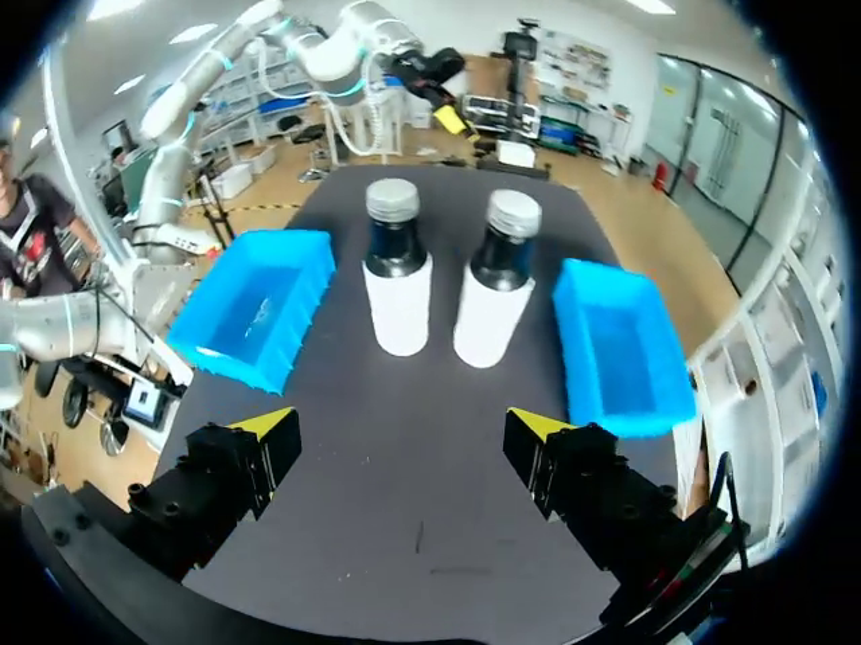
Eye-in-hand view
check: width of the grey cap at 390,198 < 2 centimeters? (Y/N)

N

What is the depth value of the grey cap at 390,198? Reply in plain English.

The grey cap at 390,198 is at a depth of 19.9 centimeters.

